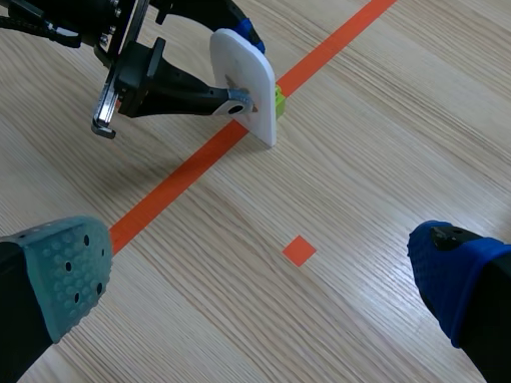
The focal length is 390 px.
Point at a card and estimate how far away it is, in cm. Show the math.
Position in the image: (247, 78)
Opposite edges: (219, 30), (276, 136)
Span in pixels = √((276 - 219)² + (136 - 30)²) = 120 px
Real span ≈ 9.3 cm
Depth = focal length · real span / span in pixels = 390 · 9.3 / 120 = 30.2 cm
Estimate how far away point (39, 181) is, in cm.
32.6
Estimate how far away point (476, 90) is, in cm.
37.7
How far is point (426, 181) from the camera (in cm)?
34.1
